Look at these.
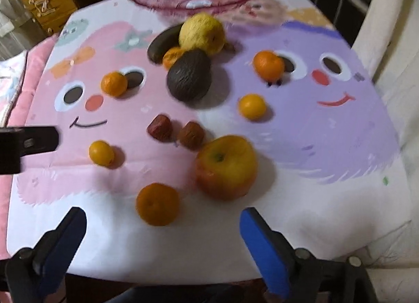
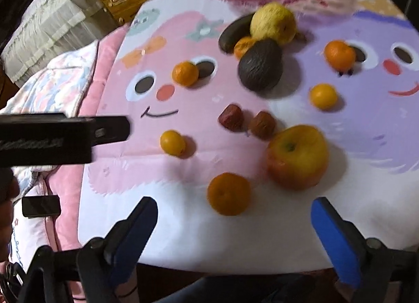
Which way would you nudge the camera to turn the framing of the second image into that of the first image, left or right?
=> right
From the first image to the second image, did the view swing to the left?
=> yes
